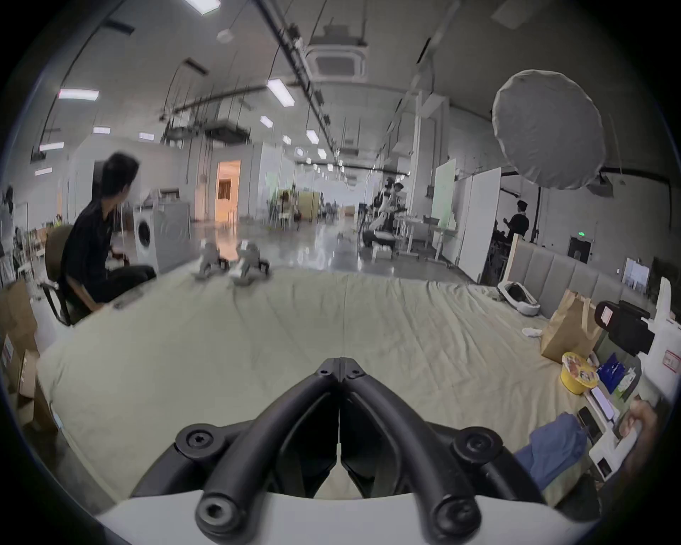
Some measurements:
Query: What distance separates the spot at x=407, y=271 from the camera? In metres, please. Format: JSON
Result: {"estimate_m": 2.970}
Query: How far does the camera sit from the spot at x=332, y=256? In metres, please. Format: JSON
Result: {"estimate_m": 3.448}
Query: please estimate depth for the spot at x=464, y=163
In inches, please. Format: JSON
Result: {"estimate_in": 203.4}
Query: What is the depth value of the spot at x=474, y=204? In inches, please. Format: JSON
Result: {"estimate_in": 109.5}
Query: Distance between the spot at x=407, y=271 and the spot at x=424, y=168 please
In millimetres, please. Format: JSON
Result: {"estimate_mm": 3972}
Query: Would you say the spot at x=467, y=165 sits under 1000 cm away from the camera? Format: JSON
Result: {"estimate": true}
